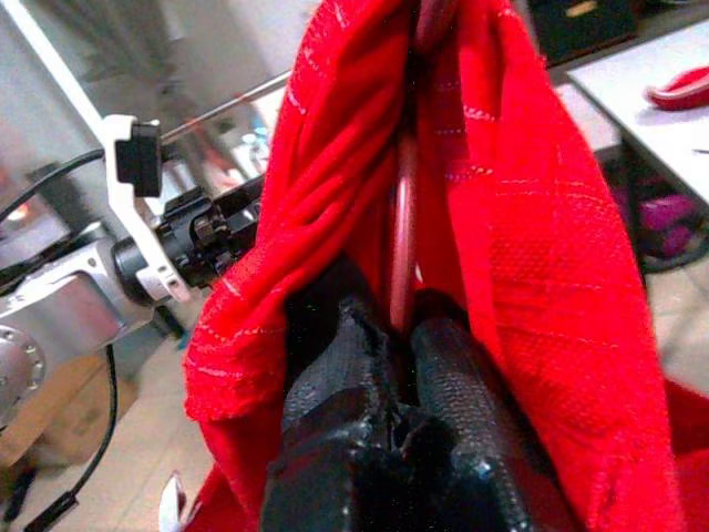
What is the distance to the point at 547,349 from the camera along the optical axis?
0.070 metres

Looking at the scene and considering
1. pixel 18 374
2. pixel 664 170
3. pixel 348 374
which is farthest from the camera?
pixel 664 170

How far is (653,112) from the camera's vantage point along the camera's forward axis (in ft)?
1.739

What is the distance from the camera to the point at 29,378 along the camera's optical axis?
25.6 centimetres

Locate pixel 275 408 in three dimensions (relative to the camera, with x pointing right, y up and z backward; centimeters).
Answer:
(-1.4, -2.7, -8.2)

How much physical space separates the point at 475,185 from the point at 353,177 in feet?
0.077

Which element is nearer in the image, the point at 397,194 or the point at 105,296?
the point at 397,194

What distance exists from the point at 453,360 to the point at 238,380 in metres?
0.037

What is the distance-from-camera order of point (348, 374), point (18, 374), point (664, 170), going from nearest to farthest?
point (348, 374) < point (18, 374) < point (664, 170)

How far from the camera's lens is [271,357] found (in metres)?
0.079

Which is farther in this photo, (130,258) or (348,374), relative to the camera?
(130,258)

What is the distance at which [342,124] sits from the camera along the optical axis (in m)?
0.087

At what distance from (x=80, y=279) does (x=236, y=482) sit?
22.7 centimetres

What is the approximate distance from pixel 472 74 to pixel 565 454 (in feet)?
0.207

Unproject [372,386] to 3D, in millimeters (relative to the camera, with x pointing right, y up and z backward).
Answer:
(3, -17, -62)

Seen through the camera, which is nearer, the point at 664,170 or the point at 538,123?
the point at 538,123

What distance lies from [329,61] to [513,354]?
0.061m

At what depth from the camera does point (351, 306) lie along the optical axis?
0.081m

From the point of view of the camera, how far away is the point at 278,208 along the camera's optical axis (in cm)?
8.6

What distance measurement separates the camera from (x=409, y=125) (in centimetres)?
9.1

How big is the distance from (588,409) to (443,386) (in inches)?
0.87

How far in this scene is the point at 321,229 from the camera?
0.084 metres

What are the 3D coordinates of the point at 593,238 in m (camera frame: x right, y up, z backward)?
(0.038, 0.003, -0.070)
